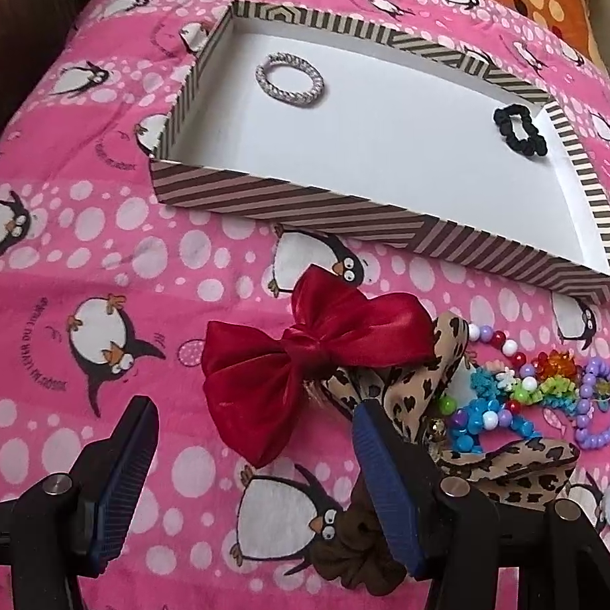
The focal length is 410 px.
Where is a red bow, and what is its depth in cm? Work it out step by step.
Position in the image: (252, 386)
Endpoints: (210, 411), (390, 293)
Apparent size = sqrt((390 - 210)**2 + (411 - 293)**2) = 215 px
True size ~ 9.3 cm
Depth = focal length * true size / apparent size = 410 * 9.3 / 215 = 17.7 cm
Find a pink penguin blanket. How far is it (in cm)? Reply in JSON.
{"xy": [68, 294], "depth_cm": 19.9}
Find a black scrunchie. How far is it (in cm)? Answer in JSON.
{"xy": [532, 144], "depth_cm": 27.5}
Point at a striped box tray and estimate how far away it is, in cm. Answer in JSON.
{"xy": [536, 222], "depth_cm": 25.3}
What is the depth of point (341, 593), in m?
0.150
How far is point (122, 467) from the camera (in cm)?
8.6
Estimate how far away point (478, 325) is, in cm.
21.2
